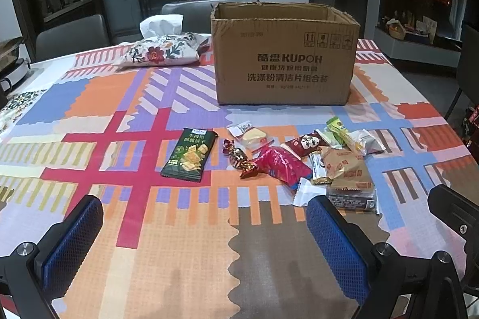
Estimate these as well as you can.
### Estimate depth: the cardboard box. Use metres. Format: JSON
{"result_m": 0.351}

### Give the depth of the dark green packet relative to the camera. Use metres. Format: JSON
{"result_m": 0.325}

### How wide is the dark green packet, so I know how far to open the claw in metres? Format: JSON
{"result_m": 0.047}

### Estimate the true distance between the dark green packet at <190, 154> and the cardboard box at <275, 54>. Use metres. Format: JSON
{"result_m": 0.194}

